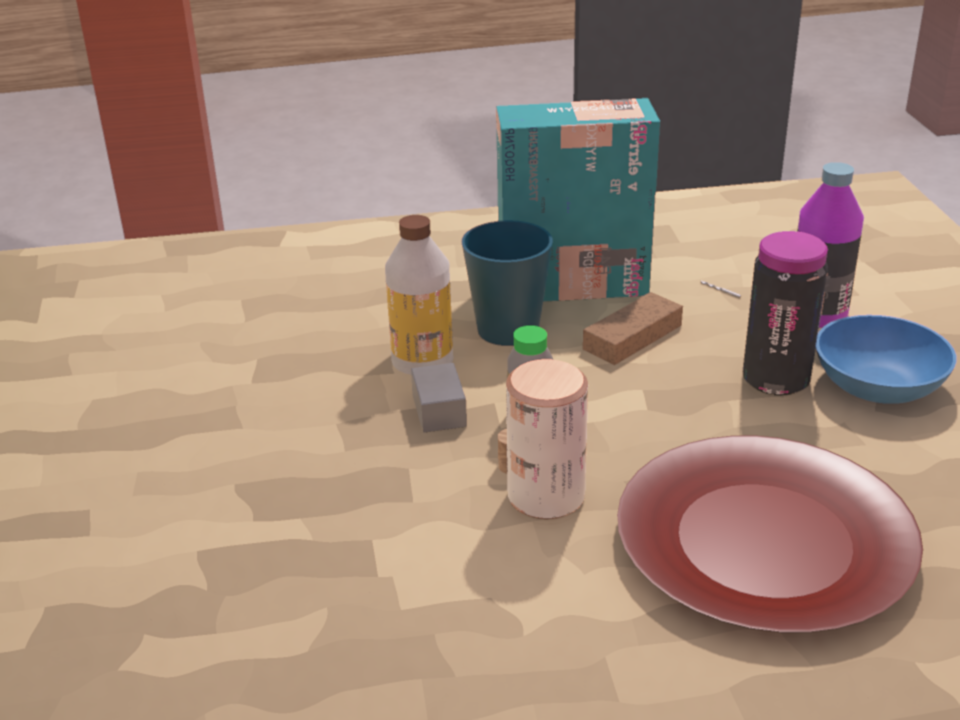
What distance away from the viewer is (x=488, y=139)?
3.865m

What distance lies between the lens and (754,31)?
2.612 m

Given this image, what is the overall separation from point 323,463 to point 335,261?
1.271 ft

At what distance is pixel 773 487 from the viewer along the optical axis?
3.409 feet

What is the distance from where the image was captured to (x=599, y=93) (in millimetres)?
2632

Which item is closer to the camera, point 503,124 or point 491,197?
point 503,124

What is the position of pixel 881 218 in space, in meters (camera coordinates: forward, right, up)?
(1.475, 0.488, 0.172)

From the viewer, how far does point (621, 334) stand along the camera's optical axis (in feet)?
3.986

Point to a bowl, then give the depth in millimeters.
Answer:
(884, 357), 1199 millimeters

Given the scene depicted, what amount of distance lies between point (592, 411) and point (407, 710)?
0.391 metres

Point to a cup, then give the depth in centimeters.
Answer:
(506, 282), 119.7 centimeters

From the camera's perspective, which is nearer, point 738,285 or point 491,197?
point 738,285

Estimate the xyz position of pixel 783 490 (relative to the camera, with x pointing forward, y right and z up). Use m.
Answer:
(1.035, 0.259, -0.111)

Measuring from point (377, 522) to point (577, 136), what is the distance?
0.454 metres

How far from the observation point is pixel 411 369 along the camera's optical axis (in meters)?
1.157

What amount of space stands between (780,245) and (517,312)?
0.270 metres

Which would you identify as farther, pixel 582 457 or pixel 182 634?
pixel 582 457

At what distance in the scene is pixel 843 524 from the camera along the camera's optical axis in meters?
0.996

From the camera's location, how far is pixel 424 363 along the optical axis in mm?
1199
